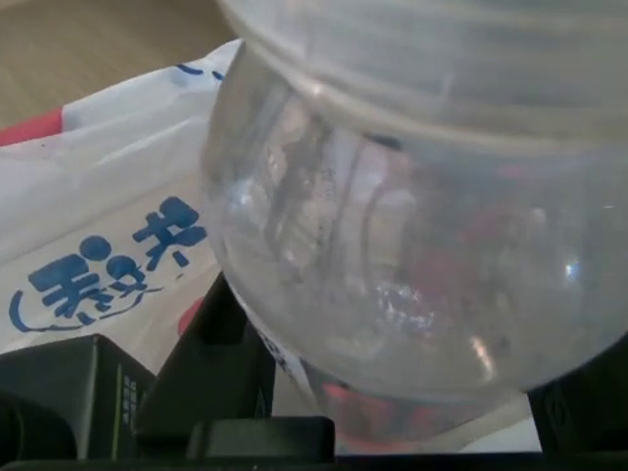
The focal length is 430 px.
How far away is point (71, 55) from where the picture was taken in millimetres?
387

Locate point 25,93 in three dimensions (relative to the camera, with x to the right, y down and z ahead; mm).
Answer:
(-227, -112, 352)

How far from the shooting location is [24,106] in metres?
0.341

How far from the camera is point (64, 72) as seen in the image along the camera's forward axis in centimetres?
37.0

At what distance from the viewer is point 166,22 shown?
417 mm

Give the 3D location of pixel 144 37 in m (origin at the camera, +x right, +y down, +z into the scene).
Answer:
(-0.154, -0.182, 0.400)

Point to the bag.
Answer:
(102, 249)

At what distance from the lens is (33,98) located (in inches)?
13.64

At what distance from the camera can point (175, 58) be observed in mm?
371

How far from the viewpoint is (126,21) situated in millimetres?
424

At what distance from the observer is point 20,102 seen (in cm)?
34.4
